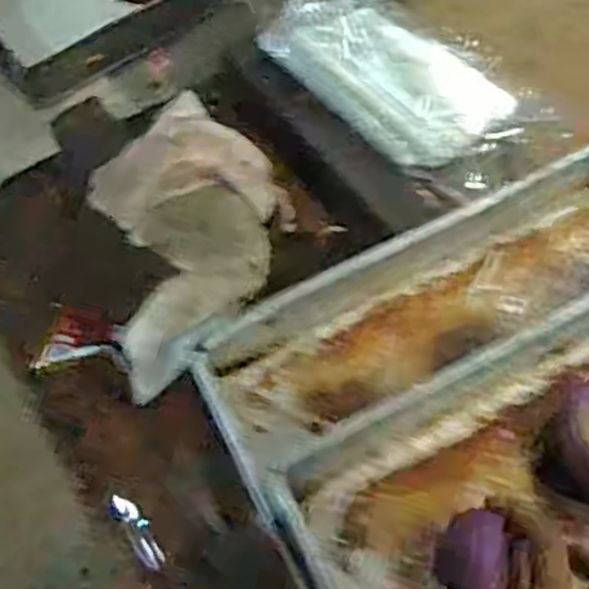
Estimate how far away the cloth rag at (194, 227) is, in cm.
68.3
